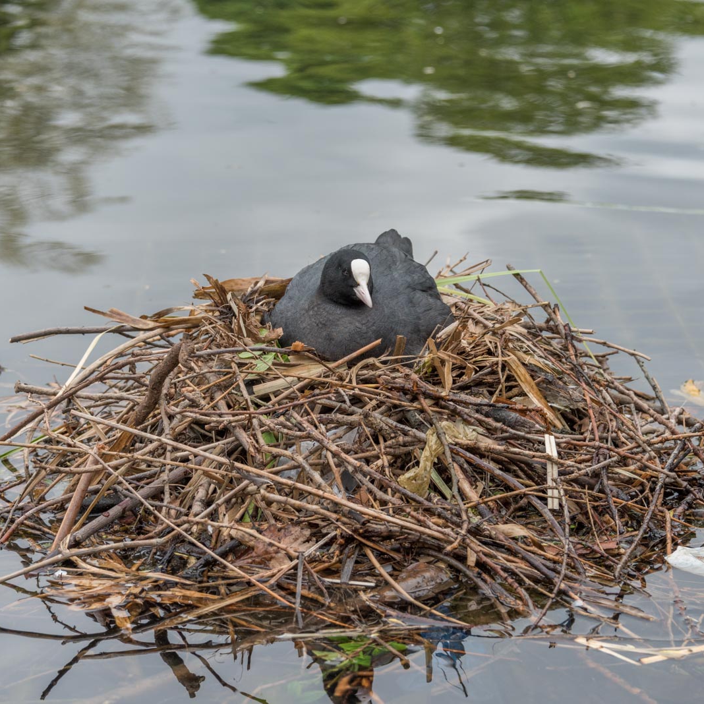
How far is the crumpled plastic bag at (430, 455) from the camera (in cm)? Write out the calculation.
Edges: (462, 422), (405, 488)
Real size ≈ 27.2 cm
Size in the image = √((462 − 405)² + (488 − 422)²) = 87 px
Focal length ≈ 1060 px
Distance from the camera = focal length × real size / size in the image = 1060 × 27.2 / 87 = 331.4 cm
